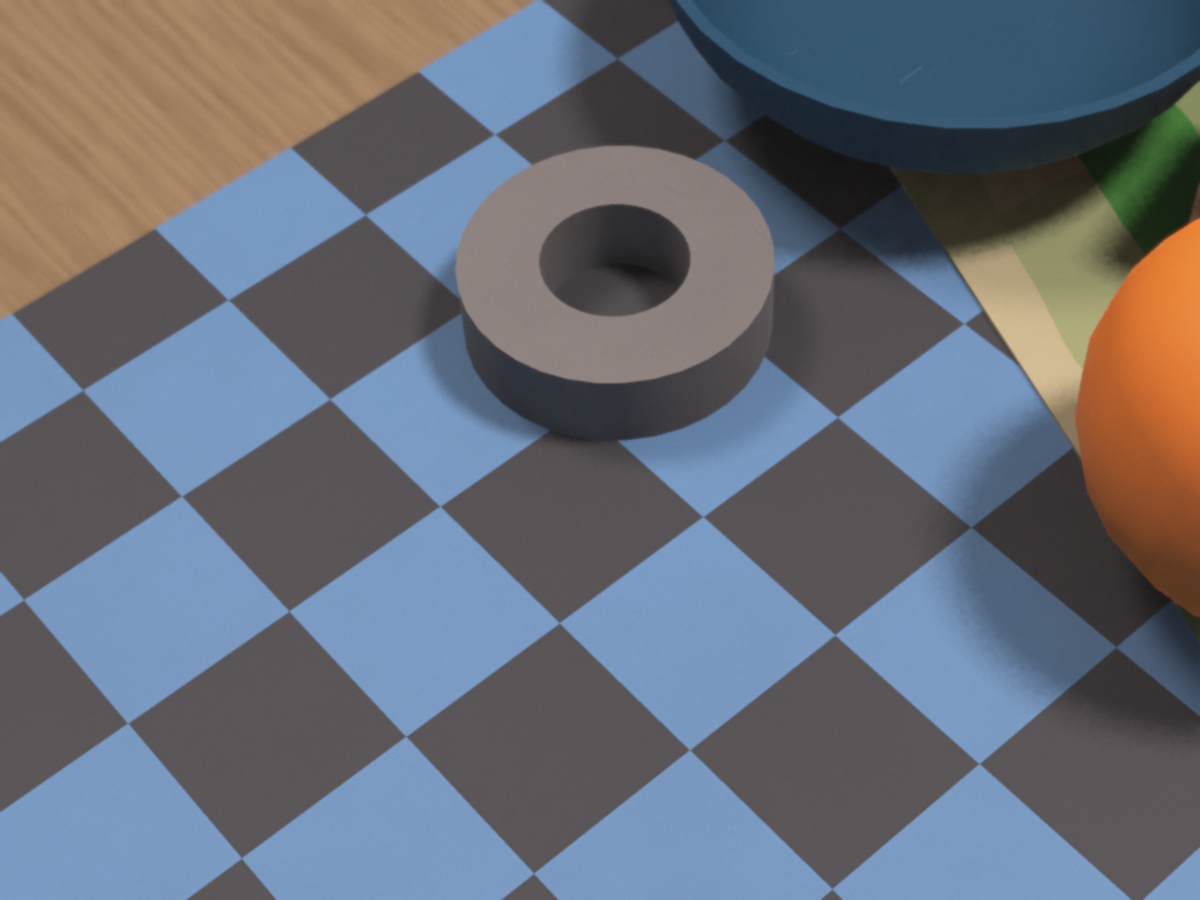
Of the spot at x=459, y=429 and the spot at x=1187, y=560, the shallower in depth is the spot at x=1187, y=560.
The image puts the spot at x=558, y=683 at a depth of 0.415 m.
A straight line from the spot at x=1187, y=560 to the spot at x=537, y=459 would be 0.136 m long.
